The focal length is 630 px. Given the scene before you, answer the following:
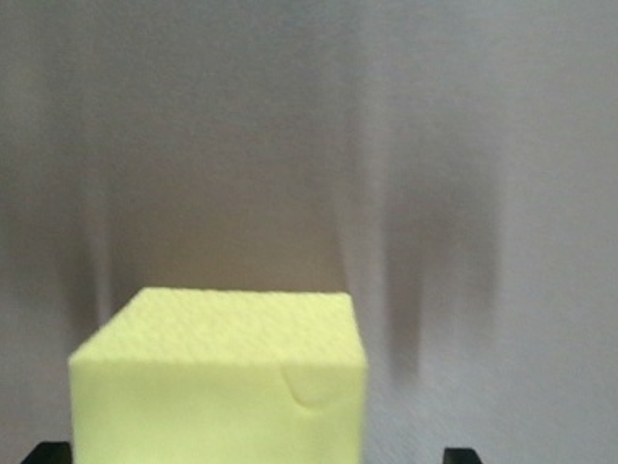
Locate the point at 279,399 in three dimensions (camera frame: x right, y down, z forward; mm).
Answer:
(-5, 31, 115)

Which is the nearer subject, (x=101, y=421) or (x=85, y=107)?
(x=101, y=421)

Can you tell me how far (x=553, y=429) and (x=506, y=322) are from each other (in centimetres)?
3.7

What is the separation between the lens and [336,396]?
115mm

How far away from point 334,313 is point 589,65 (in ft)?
0.315

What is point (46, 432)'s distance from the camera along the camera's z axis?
7.36 inches

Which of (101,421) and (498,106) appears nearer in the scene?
(101,421)

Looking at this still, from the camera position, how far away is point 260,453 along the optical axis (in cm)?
11.6

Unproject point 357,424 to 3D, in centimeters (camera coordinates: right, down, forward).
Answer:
(0.9, 3.6, 11.7)

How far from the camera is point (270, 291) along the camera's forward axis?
0.180 meters

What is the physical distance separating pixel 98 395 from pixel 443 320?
10.2 centimetres

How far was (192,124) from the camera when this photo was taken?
17.3cm

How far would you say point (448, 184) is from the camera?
17.5 centimetres

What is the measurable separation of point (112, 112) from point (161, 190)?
2.5cm

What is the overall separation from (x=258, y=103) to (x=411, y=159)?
0.045 metres

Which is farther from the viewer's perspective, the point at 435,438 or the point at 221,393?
the point at 435,438

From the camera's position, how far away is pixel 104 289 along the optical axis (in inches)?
7.10

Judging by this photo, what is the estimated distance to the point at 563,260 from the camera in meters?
0.178

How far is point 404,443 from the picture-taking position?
187 mm

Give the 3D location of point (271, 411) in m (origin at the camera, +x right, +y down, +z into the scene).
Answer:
(-0.007, 0.033, 0.115)

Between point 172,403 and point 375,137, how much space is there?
0.093 meters
